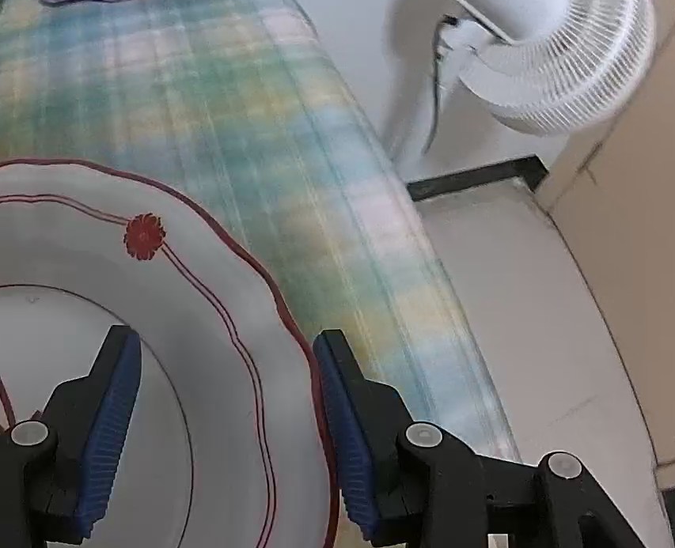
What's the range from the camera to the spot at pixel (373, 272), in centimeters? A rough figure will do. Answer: about 29 centimeters
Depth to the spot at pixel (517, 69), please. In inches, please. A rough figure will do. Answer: about 20 inches
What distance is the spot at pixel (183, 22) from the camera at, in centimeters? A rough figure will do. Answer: about 36 centimeters
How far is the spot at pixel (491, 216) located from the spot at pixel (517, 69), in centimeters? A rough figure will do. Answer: about 77 centimeters
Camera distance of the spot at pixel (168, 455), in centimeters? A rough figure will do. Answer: about 12 centimeters
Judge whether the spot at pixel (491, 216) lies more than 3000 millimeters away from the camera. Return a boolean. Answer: false
